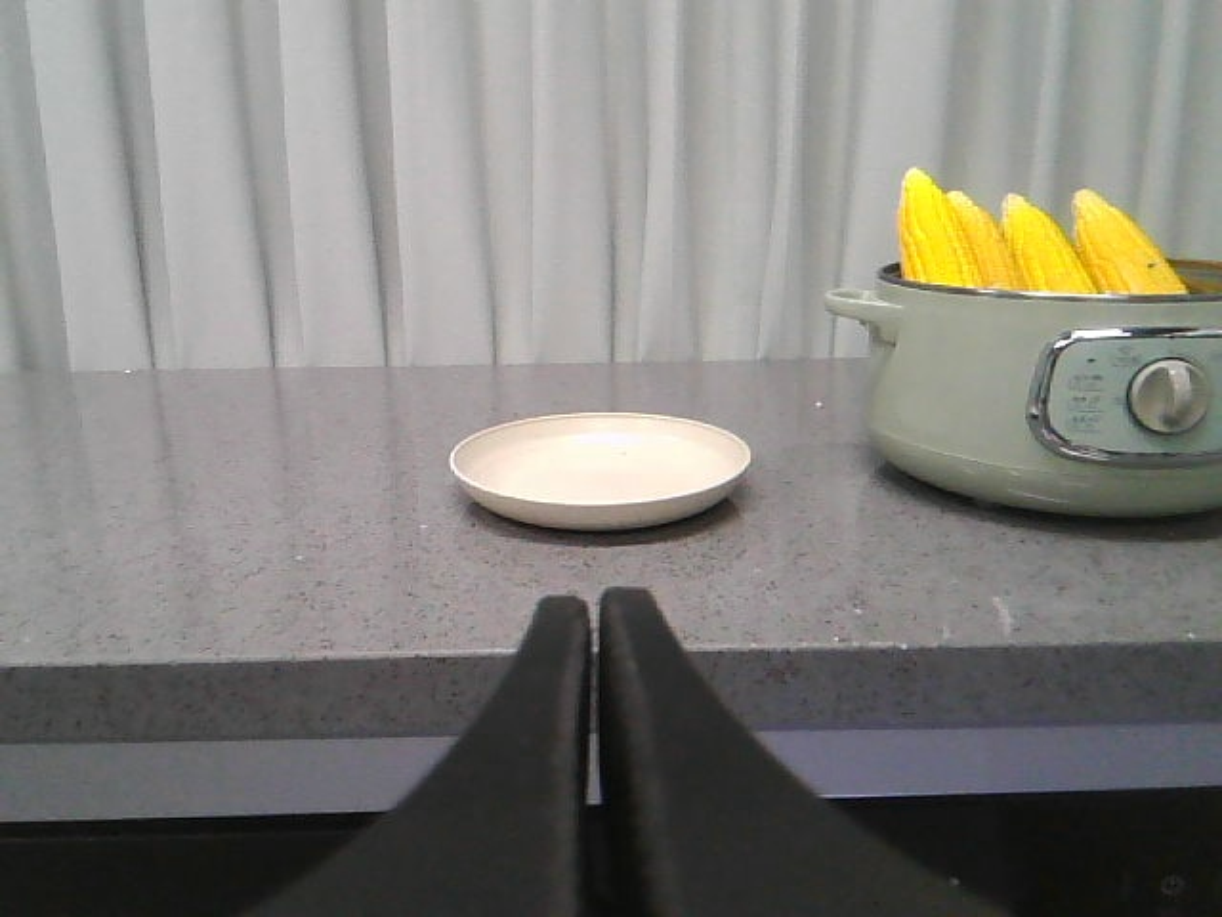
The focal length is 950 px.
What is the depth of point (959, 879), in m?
0.466
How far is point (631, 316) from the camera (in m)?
1.037
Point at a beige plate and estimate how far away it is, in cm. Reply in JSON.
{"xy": [596, 465], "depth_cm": 65.2}
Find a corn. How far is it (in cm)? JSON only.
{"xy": [1032, 237], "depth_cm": 67.7}
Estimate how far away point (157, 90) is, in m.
0.961
